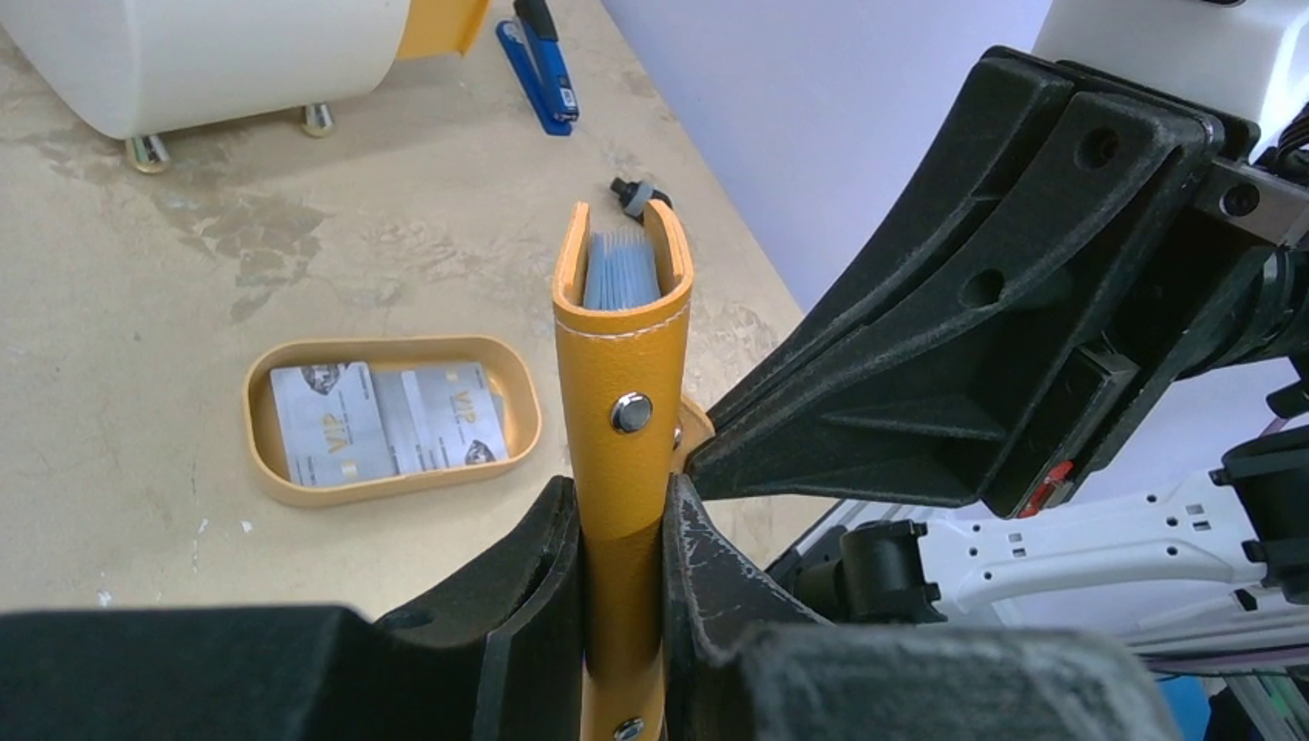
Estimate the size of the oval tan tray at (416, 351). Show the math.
Actual size ≈ 19.2 cm
Edge pixels: (247, 430), (537, 401)
Size in pixels = √((537 − 247)² + (430 − 401)²) = 291 px
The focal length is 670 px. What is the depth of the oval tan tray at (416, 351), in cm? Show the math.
Distance from the camera = focal length × actual size ÷ size in pixels = 670 × 19.2 ÷ 291 = 44.2 cm
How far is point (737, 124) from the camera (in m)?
0.824
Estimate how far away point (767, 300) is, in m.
0.794
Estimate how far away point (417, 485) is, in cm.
44.7
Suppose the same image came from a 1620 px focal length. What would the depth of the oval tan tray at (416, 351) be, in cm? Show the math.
Distance from the camera = focal length × actual size ÷ size in pixels = 1620 × 19.2 ÷ 291 = 106.9 cm
